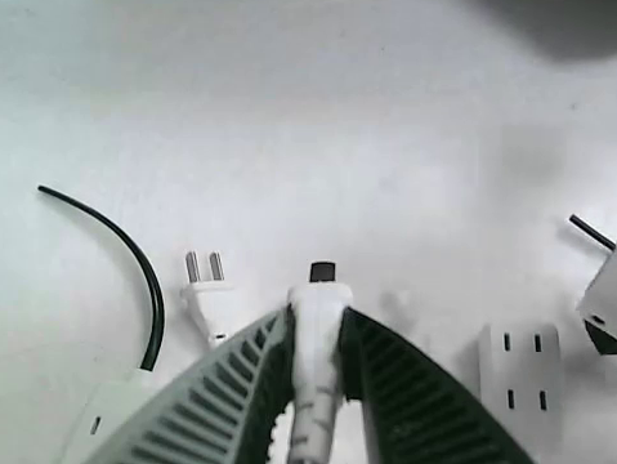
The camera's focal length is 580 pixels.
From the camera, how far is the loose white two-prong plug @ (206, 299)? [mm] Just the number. 246
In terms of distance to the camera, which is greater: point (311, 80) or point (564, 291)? point (311, 80)
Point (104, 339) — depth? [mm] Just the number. 251
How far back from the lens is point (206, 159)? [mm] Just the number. 274
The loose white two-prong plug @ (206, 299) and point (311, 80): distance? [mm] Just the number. 119
